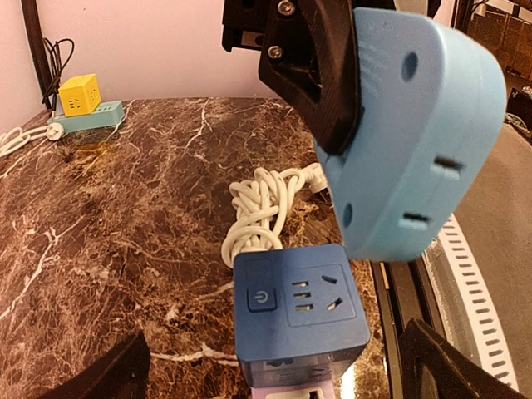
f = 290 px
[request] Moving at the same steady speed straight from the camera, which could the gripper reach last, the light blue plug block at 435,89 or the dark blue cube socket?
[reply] the dark blue cube socket
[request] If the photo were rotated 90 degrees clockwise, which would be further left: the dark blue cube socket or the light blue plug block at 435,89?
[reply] the dark blue cube socket
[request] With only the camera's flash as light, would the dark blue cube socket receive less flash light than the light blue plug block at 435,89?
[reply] yes
